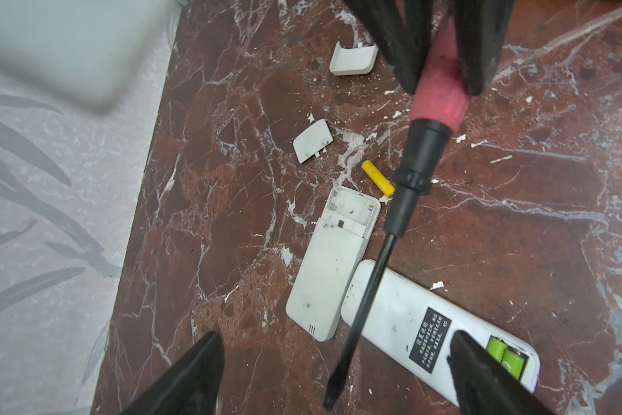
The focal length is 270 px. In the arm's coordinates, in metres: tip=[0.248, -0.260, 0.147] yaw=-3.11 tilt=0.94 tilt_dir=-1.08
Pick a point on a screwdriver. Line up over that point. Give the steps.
Screwdriver: pixel (441, 101)
Where the gripper would land: (351, 343)
Offset right in the image ~ 0.047 m
Offset up in the image ~ 0.078 m
Image right, in the arm's axes = (cos(yaw), sin(yaw)) = (cos(-3.11), sin(-3.11)) = (-1.000, -0.032)
Image up, in the arm's axes = (-sin(yaw), cos(yaw)) = (0.032, -1.000)
Move = offset right * image right + offset up * image up = 0.047 * (-1.000, -0.032) + 0.078 * (0.032, -1.000) = (-0.045, -0.080) m
New position = tip + move = (0.248, -0.260) + (-0.045, -0.080) = (0.203, -0.340) m
Distance to move = sqrt((-0.045)**2 + (-0.080)**2) = 0.092 m
Already lined up (within 0.02 m)? 0.092 >= 0.02, so no
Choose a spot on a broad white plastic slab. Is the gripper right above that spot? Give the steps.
Broad white plastic slab: pixel (337, 246)
Where the gripper would land: (351, 343)
Offset right in the image ~ -0.069 m
Offset up in the image ~ 0.057 m
Image right, in the arm's axes = (cos(yaw), sin(yaw)) = (cos(-3.11), sin(-3.11)) = (-1.000, -0.032)
Image up, in the arm's axes = (-sin(yaw), cos(yaw)) = (0.032, -1.000)
Move = offset right * image right + offset up * image up = -0.069 * (-1.000, -0.032) + 0.057 * (0.032, -1.000) = (0.071, -0.055) m
New position = tip + move = (0.248, -0.260) + (0.071, -0.055) = (0.319, -0.315) m
Distance to move = sqrt(0.071**2 + (-0.055)**2) = 0.090 m
Lined up (within 0.02 m)? 0.090 >= 0.02, so no
